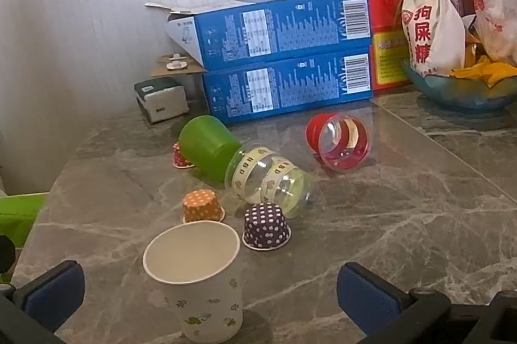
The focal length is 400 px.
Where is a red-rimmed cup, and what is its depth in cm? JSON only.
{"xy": [339, 139], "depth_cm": 48.4}
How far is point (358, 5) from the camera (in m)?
0.630
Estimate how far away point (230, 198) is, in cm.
49.0
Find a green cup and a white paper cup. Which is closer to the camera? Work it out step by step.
Green cup: at (208, 144), depth ~ 51.7 cm
White paper cup: at (190, 259), depth ~ 30.1 cm
Depths: 30.1 < 51.7
Closer to the camera: white paper cup
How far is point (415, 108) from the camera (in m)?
0.619
